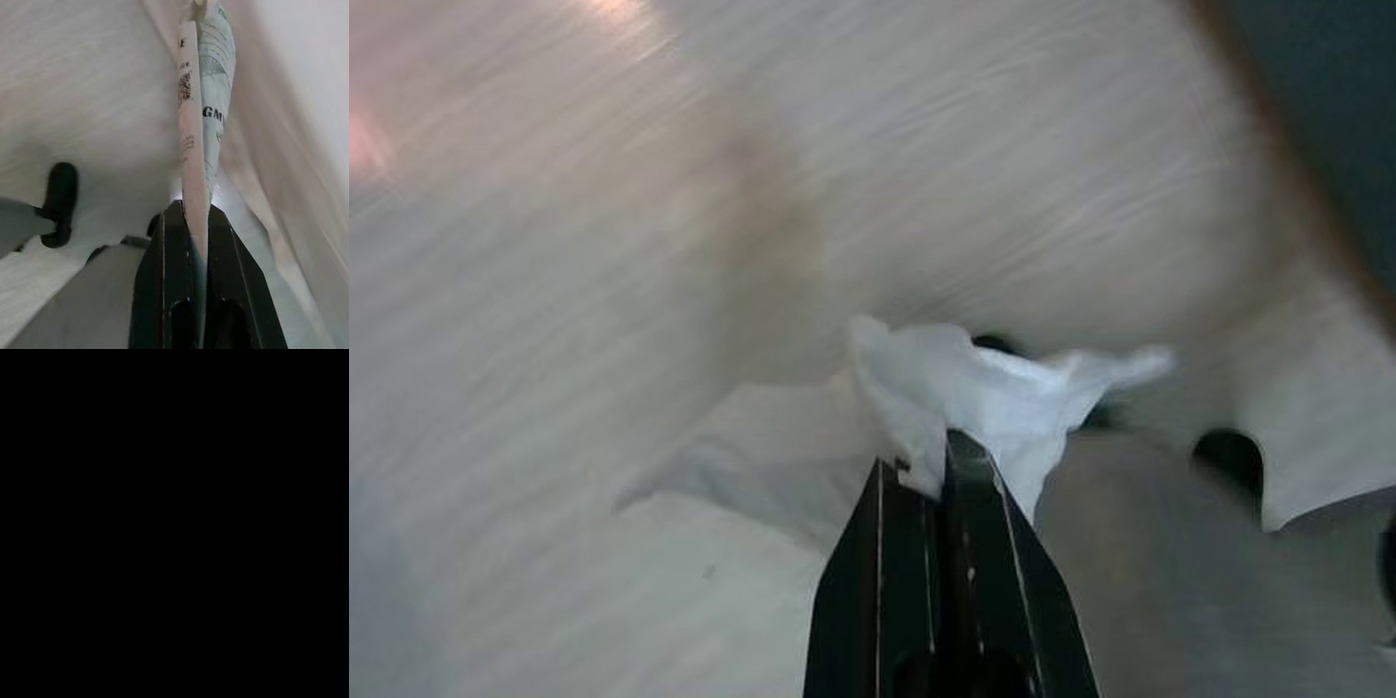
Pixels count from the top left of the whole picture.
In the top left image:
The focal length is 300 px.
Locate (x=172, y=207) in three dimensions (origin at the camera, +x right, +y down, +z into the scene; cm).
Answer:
(-0.1, 1.0, 8.9)

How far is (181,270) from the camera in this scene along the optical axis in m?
0.067

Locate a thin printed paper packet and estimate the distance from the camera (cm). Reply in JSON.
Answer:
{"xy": [203, 95], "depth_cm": 10.1}

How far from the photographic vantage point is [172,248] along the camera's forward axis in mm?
72

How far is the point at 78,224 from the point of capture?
66.8cm

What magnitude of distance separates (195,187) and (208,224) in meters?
0.011

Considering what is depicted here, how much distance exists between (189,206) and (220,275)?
2.0cm

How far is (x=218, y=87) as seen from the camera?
0.106 m

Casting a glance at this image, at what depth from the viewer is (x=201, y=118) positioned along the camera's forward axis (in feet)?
0.313

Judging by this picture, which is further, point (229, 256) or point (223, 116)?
point (223, 116)

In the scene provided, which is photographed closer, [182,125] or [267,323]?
[267,323]

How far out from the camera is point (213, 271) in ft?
0.226

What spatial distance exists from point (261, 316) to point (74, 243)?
0.661 m

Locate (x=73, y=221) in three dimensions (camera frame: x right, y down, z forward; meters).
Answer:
(-0.233, 0.109, 0.667)

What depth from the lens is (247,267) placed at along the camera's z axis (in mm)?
71

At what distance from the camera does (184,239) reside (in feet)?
0.243

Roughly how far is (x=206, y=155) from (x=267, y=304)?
44 millimetres
